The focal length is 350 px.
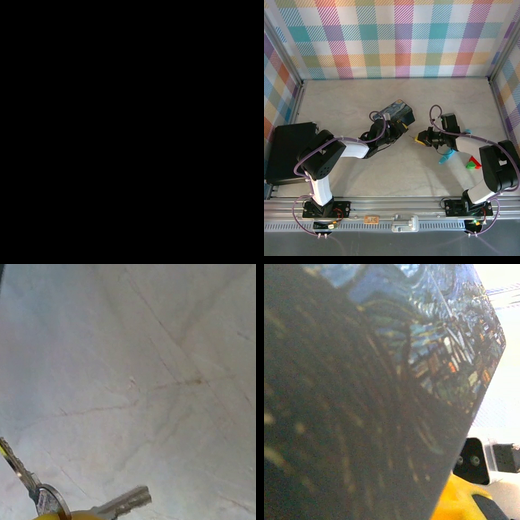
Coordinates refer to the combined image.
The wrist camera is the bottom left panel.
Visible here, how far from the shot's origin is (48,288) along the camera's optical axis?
199 millimetres

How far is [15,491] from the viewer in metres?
0.287

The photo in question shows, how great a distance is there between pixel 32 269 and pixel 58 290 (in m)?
0.031

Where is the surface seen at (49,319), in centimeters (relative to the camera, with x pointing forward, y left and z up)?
(20.3, 4.6, 4.3)

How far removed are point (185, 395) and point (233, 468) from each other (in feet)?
0.103

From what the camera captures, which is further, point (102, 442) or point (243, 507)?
point (102, 442)

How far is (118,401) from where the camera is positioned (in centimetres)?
17.2

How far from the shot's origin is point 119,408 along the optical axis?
17.3 centimetres

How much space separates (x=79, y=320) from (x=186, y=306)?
67 mm

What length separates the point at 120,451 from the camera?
178mm

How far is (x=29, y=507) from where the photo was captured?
10.67 inches

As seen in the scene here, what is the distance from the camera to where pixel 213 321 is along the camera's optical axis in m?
0.130

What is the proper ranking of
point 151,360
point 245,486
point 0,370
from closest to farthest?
point 245,486 → point 151,360 → point 0,370

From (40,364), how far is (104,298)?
7.5cm

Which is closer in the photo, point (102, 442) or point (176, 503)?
point (176, 503)

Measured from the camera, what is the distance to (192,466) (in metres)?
0.147

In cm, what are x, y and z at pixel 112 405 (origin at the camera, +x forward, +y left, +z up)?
(17.6, 0.8, -0.6)
